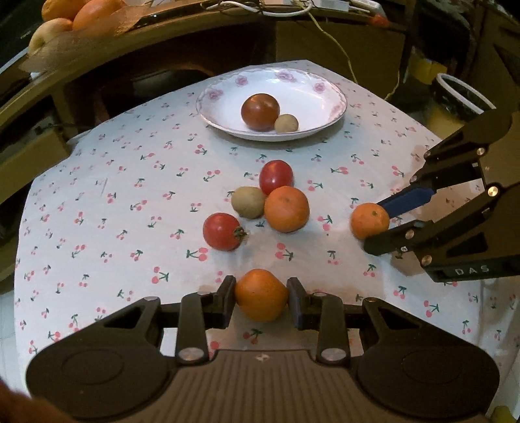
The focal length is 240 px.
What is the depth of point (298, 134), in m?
0.221
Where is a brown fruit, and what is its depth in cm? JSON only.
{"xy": [248, 202], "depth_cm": 18.9}
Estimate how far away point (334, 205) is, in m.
0.207
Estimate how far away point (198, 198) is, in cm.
21.8
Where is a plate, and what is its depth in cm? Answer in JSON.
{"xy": [325, 97], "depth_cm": 28.2}
